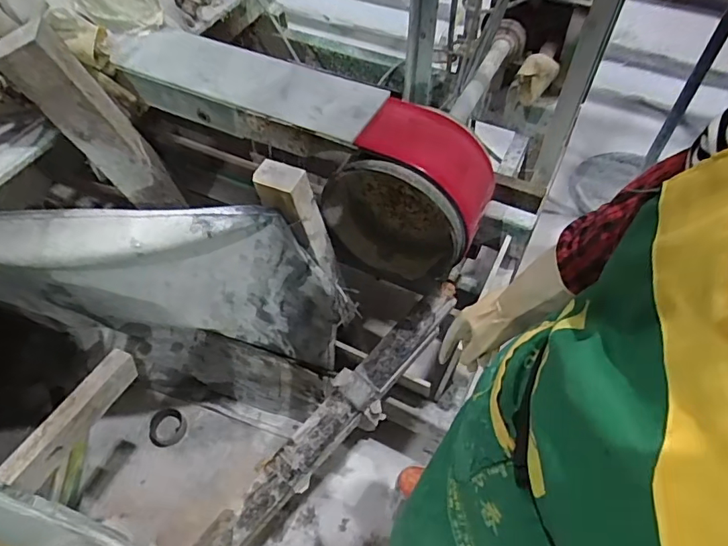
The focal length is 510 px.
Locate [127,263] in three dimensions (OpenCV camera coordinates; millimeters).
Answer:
(-414, -17, 889)

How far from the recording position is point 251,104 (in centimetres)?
86.0

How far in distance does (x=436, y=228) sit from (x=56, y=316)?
893 mm

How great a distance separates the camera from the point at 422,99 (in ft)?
4.47

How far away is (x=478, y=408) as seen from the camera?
17.47 inches

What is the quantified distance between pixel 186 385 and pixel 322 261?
66.8 centimetres

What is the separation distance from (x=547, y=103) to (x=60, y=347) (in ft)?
4.69

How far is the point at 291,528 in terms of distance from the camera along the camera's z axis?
1164 mm

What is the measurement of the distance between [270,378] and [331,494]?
0.32 meters

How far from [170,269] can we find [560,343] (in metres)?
0.83

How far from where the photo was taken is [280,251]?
90.8cm

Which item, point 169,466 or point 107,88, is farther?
point 169,466

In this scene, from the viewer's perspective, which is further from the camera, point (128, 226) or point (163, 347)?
point (163, 347)

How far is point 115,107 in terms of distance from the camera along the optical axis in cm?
93.3

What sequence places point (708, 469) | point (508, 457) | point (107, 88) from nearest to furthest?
1. point (708, 469)
2. point (508, 457)
3. point (107, 88)

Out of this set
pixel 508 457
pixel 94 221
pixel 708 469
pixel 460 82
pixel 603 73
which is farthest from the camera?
pixel 603 73

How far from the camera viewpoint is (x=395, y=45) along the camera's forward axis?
2297mm

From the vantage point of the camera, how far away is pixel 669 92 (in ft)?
6.32

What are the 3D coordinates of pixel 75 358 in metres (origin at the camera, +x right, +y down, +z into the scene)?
(-0.757, 0.224, 1.335)

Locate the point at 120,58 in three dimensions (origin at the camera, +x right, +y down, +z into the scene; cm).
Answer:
(-43.8, -38.6, 91.6)

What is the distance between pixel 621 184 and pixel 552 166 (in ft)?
2.20

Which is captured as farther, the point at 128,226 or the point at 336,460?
the point at 336,460

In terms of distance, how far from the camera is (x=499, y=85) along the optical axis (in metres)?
1.31
